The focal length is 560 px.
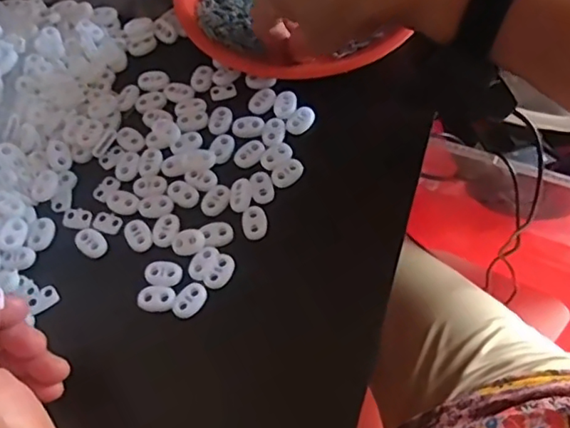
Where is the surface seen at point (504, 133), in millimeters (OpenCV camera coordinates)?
(238, -87, 599)

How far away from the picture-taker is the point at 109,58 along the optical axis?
0.427 m

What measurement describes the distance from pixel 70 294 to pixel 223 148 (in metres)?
0.134

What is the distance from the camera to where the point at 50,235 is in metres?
0.367

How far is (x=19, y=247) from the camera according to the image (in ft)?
1.170

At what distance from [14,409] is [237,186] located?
18.2cm

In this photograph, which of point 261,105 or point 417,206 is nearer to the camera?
point 261,105

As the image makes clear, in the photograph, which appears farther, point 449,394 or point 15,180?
point 449,394

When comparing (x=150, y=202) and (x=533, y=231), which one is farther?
(x=533, y=231)

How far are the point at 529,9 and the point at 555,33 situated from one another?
0.75 inches

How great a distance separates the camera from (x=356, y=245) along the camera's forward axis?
41.5cm

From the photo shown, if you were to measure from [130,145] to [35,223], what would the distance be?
0.080 m

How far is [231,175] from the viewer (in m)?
0.374

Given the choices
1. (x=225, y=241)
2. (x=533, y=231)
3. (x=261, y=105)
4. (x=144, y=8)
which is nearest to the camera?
(x=225, y=241)

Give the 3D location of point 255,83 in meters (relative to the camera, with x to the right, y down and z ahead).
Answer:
(-0.021, -0.094, 0.406)

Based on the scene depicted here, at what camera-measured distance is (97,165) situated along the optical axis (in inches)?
15.36

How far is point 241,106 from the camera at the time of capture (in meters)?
0.399

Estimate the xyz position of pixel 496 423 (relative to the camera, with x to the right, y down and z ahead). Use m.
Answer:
(0.133, 0.131, 0.346)

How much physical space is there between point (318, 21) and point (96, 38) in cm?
19.0

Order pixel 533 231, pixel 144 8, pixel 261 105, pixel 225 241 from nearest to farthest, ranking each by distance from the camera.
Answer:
1. pixel 225 241
2. pixel 261 105
3. pixel 144 8
4. pixel 533 231

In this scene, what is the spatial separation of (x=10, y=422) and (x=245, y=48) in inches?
11.12

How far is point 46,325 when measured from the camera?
13.41 inches

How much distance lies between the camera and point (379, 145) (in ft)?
1.341
